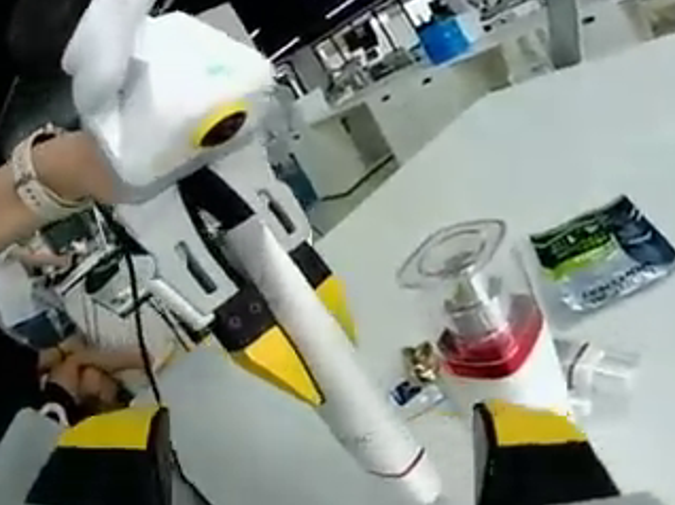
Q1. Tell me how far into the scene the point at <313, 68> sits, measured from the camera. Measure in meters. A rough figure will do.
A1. I'd say 5.24 m.

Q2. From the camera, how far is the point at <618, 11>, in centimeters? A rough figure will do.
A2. It's about 162 cm away.

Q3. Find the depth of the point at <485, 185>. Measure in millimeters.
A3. Its depth is about 633 mm.

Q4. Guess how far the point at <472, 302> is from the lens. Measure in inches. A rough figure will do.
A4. I'd say 6 in.

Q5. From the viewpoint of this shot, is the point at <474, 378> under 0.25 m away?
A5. yes

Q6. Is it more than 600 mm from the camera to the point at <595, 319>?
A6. no

